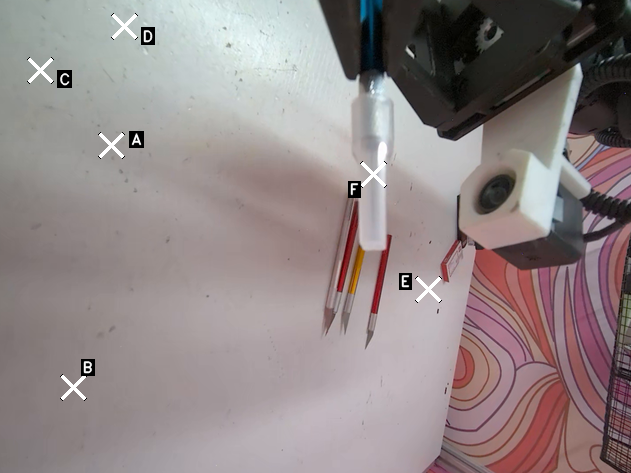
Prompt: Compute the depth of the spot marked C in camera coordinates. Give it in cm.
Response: 16.9 centimeters.

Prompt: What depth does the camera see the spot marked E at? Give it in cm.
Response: 47.5 centimeters.

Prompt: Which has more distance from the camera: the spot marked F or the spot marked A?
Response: The spot marked A.

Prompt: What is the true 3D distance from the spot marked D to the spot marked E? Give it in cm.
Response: 45.6 centimeters.

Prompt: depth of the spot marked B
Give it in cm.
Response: 19.7 centimeters.

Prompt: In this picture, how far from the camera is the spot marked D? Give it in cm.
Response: 18.5 centimeters.

